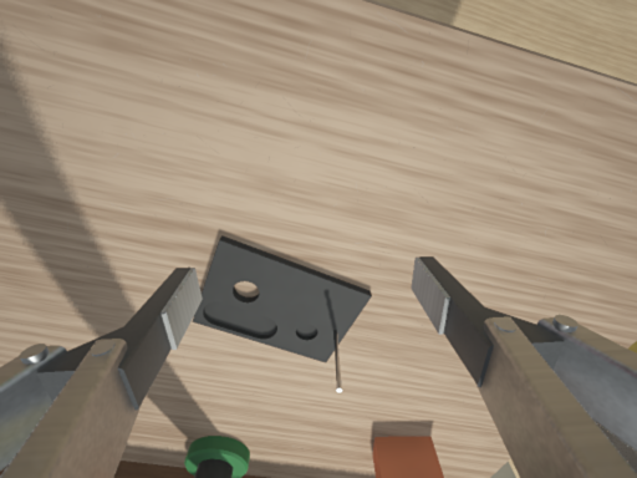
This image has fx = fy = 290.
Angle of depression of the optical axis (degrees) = 62
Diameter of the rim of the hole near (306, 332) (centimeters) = 2.3
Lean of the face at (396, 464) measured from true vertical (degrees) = 0
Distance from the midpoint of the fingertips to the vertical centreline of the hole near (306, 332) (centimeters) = 16.7
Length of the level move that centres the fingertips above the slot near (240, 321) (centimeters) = 16.8
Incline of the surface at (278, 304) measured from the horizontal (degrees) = 0
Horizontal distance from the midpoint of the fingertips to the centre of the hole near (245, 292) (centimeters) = 13.1
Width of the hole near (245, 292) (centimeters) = 2.6
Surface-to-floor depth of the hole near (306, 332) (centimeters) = 0.5
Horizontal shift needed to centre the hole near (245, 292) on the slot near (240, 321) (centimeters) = 3.8
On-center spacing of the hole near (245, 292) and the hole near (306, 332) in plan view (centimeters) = 7.8
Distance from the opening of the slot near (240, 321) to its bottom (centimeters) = 0.6
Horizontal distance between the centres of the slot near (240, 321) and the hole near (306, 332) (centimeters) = 6.9
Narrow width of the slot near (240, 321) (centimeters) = 3.3
